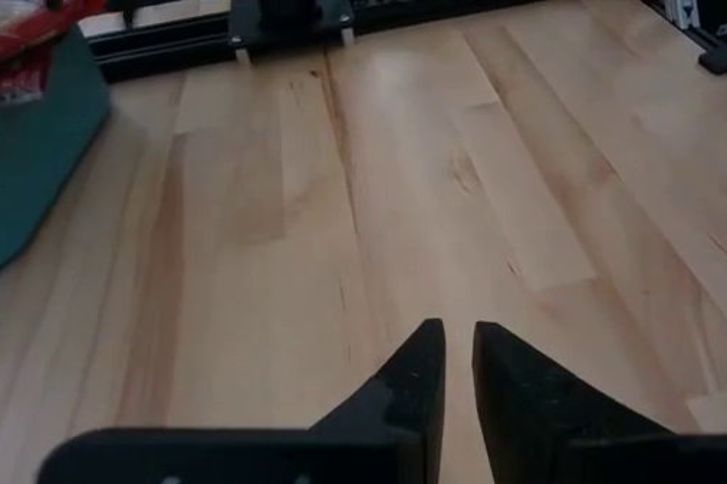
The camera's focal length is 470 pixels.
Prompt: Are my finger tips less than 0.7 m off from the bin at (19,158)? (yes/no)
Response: yes

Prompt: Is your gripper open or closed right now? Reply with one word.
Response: Open

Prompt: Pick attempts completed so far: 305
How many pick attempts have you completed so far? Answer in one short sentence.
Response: I have completed 305 pick attempts so far.

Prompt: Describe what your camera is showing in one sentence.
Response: Two black gripper fingers reach over a light wooden surface, with a teal object and something red at the left edge and black metal equipment along the top.

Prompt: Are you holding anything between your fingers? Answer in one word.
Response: No

